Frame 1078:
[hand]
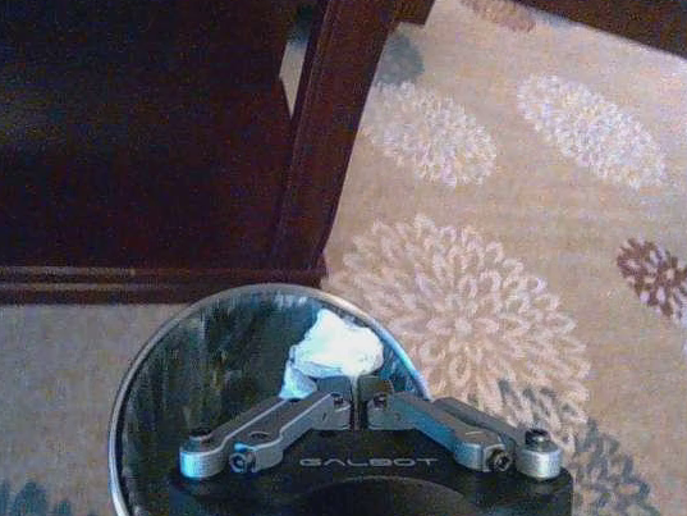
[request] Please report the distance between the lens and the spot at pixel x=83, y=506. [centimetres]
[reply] About 49.3 centimetres.
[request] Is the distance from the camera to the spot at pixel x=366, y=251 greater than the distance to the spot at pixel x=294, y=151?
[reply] Yes.
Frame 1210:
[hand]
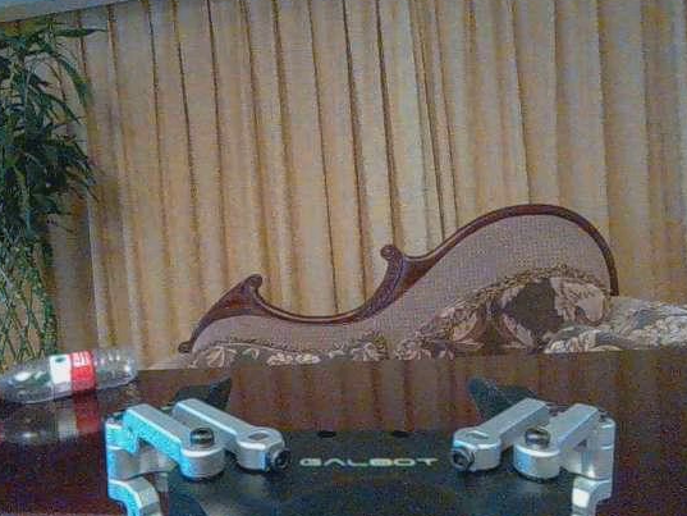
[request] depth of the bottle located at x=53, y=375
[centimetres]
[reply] About 69.0 centimetres.
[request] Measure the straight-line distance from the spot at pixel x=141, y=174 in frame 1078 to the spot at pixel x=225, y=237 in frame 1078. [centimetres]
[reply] About 15.1 centimetres.
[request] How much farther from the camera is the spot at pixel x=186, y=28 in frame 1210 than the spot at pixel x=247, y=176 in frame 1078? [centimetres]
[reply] 183.7 centimetres.
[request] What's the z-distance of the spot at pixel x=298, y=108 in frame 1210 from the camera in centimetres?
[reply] About 250.8 centimetres.
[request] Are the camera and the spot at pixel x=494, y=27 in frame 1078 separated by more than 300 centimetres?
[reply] No.
